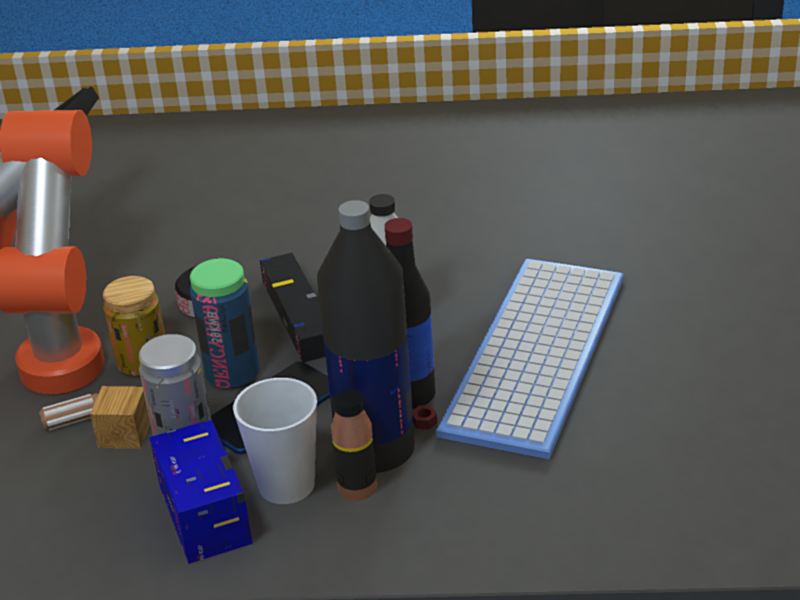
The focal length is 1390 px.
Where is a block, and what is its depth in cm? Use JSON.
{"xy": [120, 417], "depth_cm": 154.8}
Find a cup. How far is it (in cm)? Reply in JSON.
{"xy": [284, 447], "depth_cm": 142.7}
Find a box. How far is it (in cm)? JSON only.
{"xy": [201, 491], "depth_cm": 140.0}
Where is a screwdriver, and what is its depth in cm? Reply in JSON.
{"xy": [67, 412], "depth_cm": 160.0}
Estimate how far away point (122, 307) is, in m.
1.620
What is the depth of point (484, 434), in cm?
153.6
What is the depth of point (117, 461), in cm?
155.7
